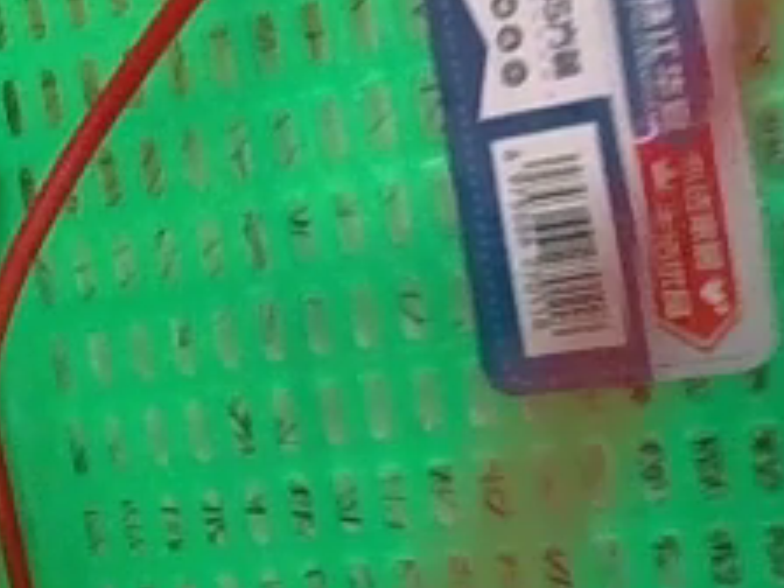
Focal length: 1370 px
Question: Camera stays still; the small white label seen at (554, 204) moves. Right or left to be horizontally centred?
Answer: left

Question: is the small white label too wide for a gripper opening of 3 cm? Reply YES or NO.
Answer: NO

